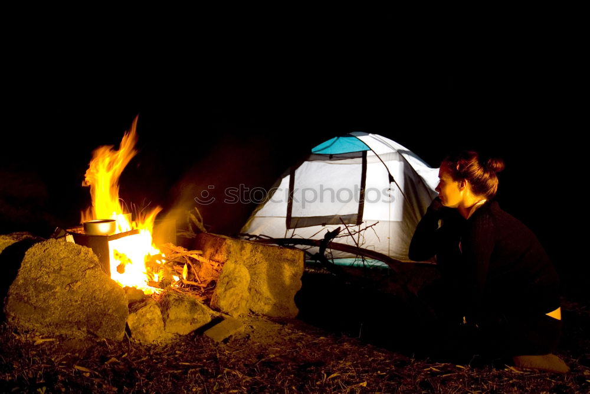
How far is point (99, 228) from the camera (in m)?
3.301
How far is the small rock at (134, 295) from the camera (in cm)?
311.9
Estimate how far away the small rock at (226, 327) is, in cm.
299.8
